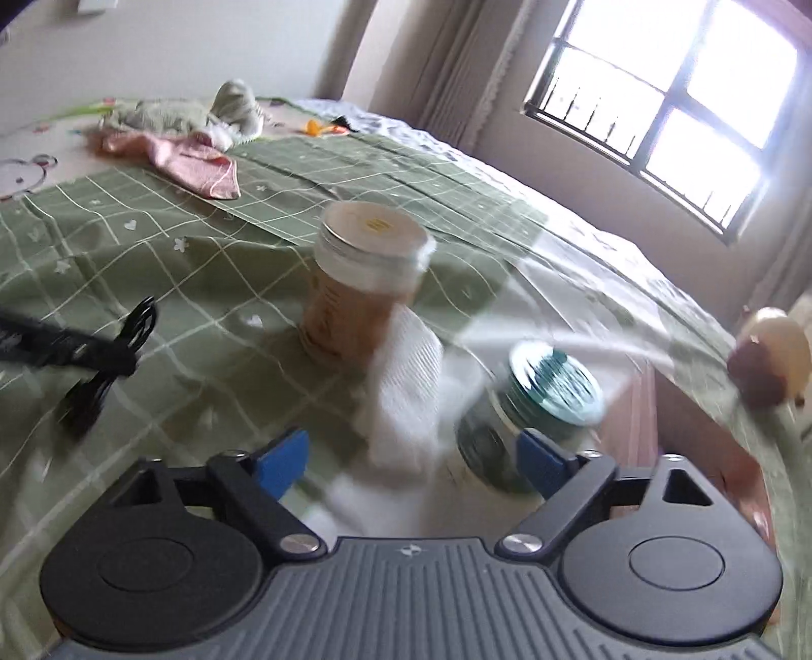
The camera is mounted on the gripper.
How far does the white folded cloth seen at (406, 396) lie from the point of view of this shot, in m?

0.228 metres.

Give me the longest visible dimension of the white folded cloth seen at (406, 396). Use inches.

4.1 inches.

